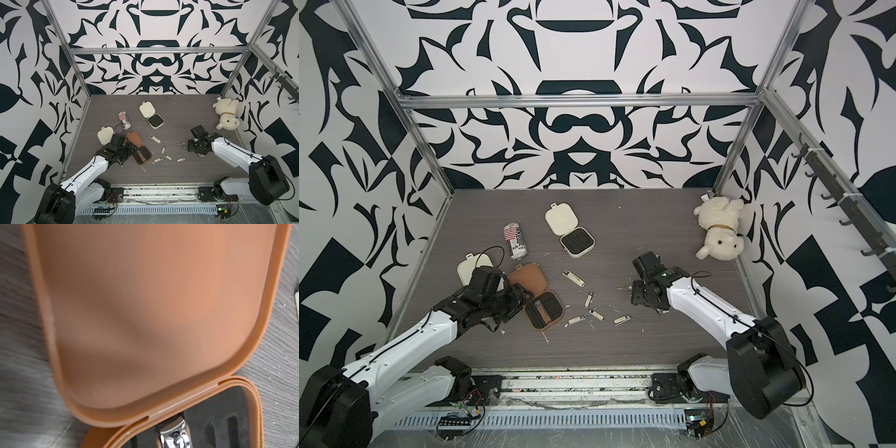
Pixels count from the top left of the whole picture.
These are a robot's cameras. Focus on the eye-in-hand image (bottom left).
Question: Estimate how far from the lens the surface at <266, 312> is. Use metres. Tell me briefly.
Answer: Estimated at 0.135 m.

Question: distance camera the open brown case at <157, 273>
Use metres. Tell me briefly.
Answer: 0.099 m.

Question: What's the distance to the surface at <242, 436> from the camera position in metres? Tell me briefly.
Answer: I'd estimate 0.161 m.

